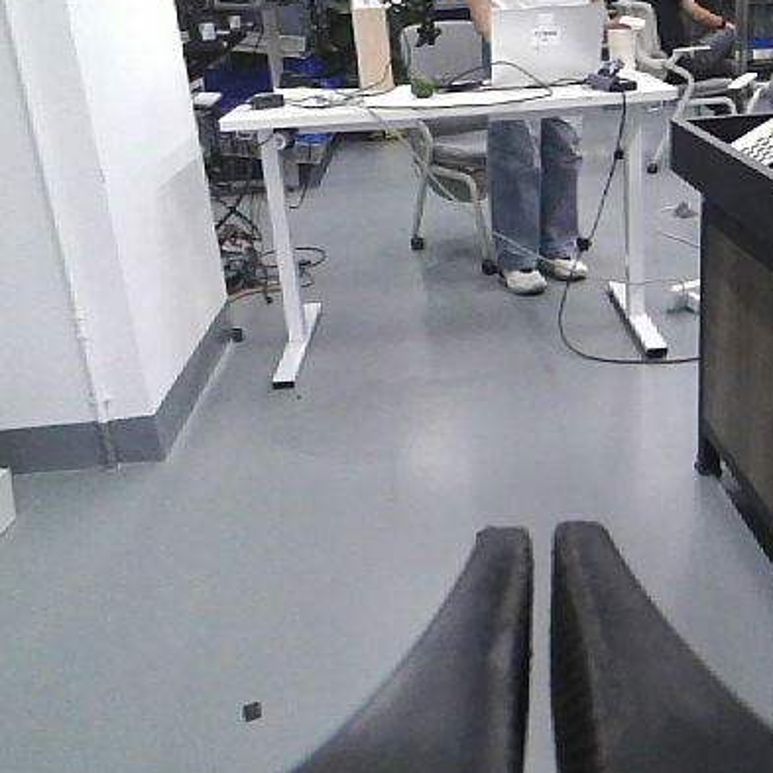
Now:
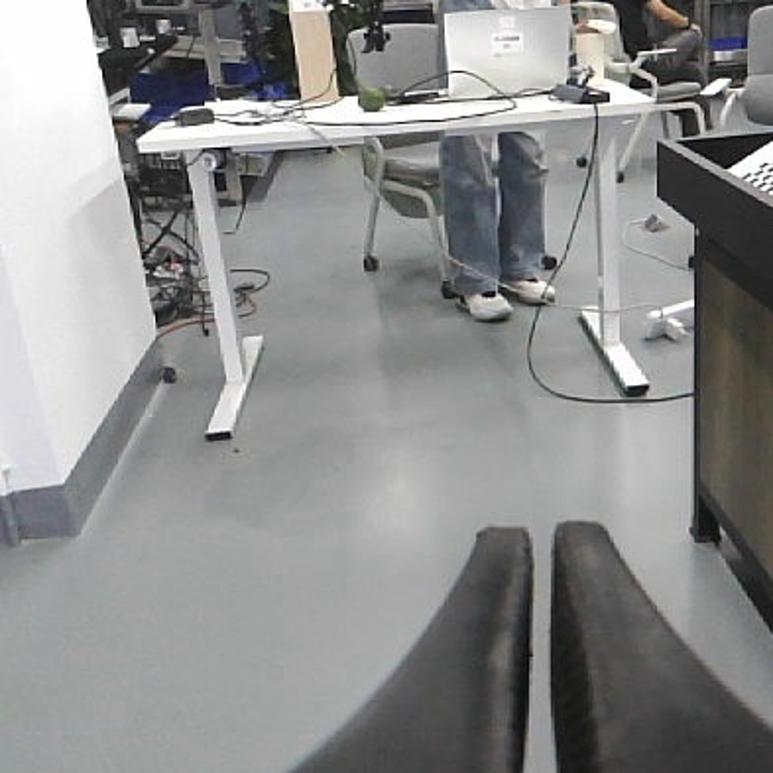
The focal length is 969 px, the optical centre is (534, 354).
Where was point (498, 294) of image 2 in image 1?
[535, 269]
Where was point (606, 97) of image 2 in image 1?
[634, 85]
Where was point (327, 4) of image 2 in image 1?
[385, 2]
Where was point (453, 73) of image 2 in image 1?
[496, 64]
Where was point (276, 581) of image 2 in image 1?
[335, 497]
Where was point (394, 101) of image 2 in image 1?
[443, 89]
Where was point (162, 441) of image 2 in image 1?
[233, 388]
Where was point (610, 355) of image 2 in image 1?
[634, 322]
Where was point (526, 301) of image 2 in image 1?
[559, 277]
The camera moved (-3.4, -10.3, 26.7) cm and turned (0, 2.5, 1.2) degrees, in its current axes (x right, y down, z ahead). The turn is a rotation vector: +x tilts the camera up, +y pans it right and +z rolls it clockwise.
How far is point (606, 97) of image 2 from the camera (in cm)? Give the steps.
Same point in image 1: (634, 85)
Lens distortion: small
Corrected for the turn = (634, 85) rotated by (0, -2.5, -1.2) degrees = (586, 84)
Shift in x = 586 - 606 = -20 px
Pixels from centre = 586 - 534 = 52 px
Depth = (focal length × move right - pixels from centre × move ahead) / shift = (969 × (-3.4) - 52 × 26.7) / (-20) = (-3294.6 - 1388.4) / (-20) = -4683 / (-20) = 234.2 cm
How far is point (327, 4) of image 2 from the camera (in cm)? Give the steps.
Same point in image 1: (385, 2)
Lens distortion: small
Corrected for the turn = (385, 2) rotated by (0, -2.5, -1.2) degrees = (334, 3)
Shift in x = 334 - 327 = 7 px, too small to triangulate
Depth ≈ 262.1 cm
